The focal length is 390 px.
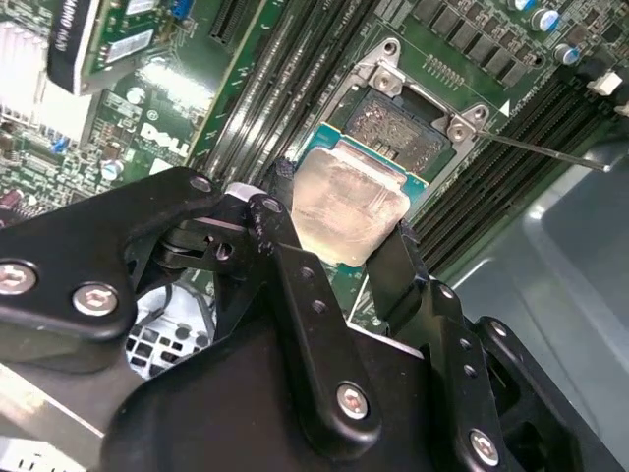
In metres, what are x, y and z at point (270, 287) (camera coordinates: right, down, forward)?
(-0.009, 0.012, 0.086)

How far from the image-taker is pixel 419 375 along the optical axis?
86 millimetres

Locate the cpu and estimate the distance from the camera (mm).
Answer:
[350, 201], 141 mm

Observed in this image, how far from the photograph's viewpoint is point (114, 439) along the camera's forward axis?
0.166ft

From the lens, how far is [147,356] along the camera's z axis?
282 millimetres

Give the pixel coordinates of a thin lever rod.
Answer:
(549, 152)

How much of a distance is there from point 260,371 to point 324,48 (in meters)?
0.153

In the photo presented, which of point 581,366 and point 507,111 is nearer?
point 581,366

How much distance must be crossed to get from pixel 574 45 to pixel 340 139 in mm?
125

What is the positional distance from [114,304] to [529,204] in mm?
224

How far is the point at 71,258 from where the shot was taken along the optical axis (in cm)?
6.4

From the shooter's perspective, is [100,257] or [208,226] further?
[208,226]

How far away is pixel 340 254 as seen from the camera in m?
0.153

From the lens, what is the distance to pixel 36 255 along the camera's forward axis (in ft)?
0.202

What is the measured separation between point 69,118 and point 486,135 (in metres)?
0.201

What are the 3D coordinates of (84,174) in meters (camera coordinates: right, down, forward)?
(-0.128, -0.033, 0.216)

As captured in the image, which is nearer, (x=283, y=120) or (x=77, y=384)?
(x=77, y=384)

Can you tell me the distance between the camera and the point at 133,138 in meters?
0.203

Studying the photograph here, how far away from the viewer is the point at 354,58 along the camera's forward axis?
178 mm
